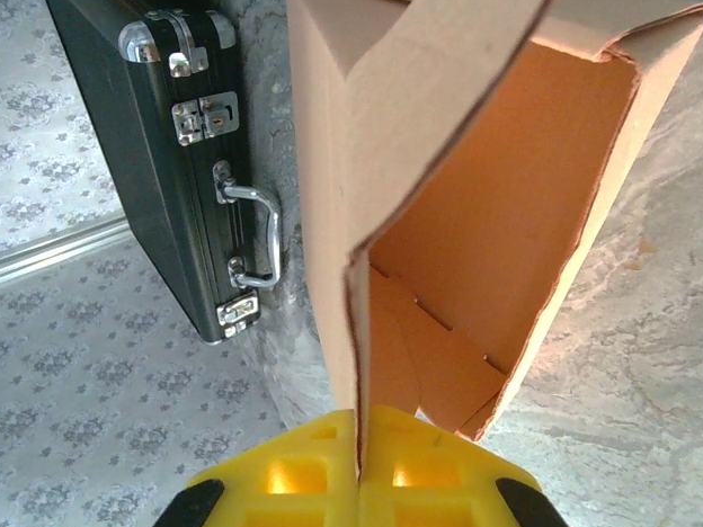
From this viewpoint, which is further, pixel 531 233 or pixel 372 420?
pixel 531 233

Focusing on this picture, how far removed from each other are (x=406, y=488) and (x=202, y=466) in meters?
0.637

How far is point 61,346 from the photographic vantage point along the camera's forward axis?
657 millimetres

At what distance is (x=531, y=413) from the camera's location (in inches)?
7.69

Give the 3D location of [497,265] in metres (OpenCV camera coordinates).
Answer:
(0.054, 0.001, 0.162)

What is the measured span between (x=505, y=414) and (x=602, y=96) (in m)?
0.155

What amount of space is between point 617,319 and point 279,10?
205 millimetres

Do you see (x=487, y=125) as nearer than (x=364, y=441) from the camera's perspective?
No

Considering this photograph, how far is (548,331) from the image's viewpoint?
6.61 inches

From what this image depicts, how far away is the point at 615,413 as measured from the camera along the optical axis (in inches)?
6.23

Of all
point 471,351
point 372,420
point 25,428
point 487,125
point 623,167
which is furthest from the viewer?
point 25,428

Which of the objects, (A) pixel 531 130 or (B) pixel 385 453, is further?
(A) pixel 531 130

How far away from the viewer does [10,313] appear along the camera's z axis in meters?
0.668

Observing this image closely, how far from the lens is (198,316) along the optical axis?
1.329ft

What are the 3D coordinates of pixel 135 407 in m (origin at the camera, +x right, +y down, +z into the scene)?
(-0.311, 0.207, 0.632)

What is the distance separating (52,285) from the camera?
704 mm

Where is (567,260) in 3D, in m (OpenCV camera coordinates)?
(0.066, -0.001, 0.134)

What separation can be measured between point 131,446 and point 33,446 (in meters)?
0.121

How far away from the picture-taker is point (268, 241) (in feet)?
1.095

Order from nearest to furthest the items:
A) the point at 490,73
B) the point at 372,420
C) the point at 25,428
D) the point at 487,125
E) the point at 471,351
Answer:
the point at 490,73 → the point at 372,420 → the point at 487,125 → the point at 471,351 → the point at 25,428

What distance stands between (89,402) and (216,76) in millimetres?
561

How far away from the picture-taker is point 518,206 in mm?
143
